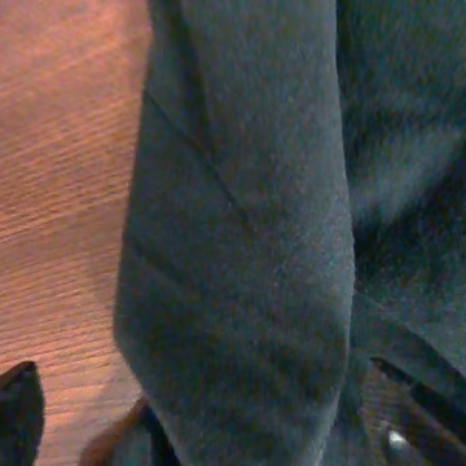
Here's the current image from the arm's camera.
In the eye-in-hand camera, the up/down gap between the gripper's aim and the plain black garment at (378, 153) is 3.7 cm up.
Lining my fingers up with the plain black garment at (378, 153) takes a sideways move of 5.5 cm right.
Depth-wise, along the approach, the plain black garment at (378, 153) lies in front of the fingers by 5.8 cm.
